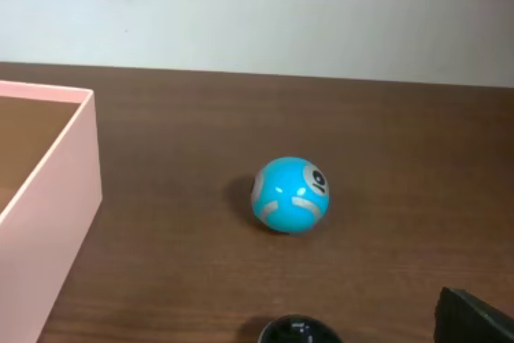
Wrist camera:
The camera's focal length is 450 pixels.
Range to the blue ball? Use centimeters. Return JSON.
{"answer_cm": 32.6}
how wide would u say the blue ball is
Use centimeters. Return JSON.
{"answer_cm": 5.6}
